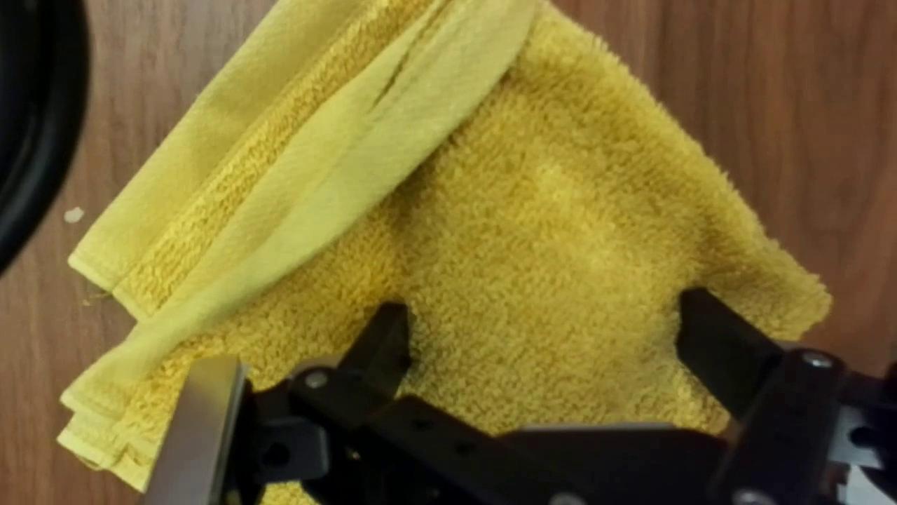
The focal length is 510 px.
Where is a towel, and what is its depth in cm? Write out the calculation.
Pixel: (546, 211)
Edge pixels: (69, 258), (739, 193)
Span in pixels = sqrt((739 - 69)^2 + (258 - 193)^2) = 673 px
Actual span: about 19.3 cm
Depth = focal length * actual span / span in pixels = 510 * 19.3 / 673 = 14.6 cm
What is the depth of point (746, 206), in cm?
15.2
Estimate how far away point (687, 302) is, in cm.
15.3
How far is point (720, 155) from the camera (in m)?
0.16
